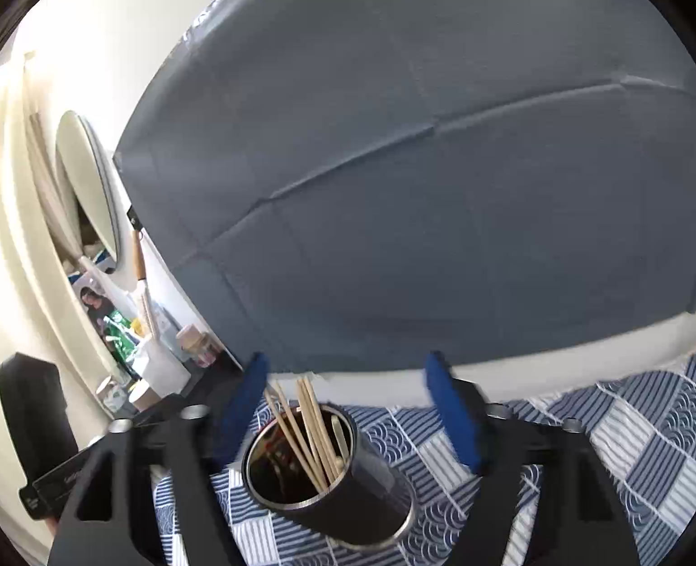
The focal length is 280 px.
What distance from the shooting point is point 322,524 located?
0.149m

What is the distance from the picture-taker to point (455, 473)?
0.241m

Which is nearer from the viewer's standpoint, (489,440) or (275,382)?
(489,440)

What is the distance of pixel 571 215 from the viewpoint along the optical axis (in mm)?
200

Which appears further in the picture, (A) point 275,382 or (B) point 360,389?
(A) point 275,382

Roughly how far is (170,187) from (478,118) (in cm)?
45.6

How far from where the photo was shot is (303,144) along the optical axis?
0.268 meters

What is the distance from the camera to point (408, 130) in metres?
0.224

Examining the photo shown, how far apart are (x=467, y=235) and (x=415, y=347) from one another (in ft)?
0.595

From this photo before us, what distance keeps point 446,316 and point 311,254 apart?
186 millimetres

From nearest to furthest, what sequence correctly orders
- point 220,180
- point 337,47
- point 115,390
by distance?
point 337,47, point 220,180, point 115,390

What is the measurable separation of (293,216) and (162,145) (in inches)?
10.95

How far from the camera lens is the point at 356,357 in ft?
1.420

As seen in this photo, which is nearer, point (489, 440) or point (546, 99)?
point (489, 440)

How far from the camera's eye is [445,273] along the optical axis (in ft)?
0.964

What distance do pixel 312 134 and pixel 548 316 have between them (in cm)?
33.9

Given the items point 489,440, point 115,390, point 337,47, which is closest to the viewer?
point 489,440

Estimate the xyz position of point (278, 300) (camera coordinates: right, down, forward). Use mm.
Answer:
(-109, 27, 424)

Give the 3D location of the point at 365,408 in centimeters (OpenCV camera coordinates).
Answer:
(2.7, 18.8, 38.8)

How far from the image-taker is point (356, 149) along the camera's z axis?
252 mm

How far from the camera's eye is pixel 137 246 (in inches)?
19.29

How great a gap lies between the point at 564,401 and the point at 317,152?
0.400 metres

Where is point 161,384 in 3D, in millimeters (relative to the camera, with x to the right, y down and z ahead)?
(-426, 231, 500)
